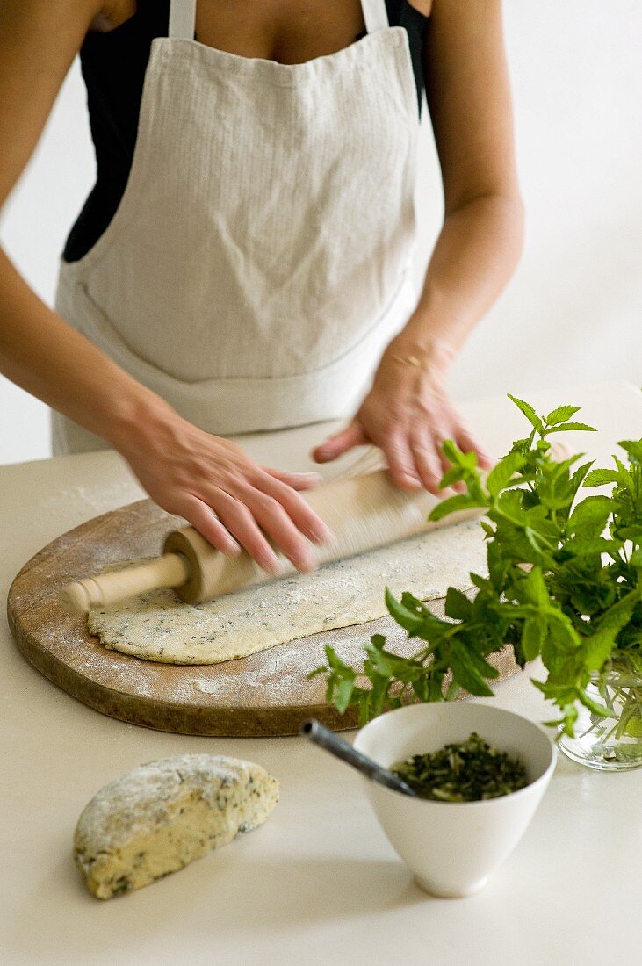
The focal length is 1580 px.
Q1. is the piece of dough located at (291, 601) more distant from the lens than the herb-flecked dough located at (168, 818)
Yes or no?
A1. Yes.

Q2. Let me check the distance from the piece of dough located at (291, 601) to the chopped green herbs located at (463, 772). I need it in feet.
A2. 1.1 feet.

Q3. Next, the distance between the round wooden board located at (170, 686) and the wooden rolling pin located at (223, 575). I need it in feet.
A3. 0.5 feet.

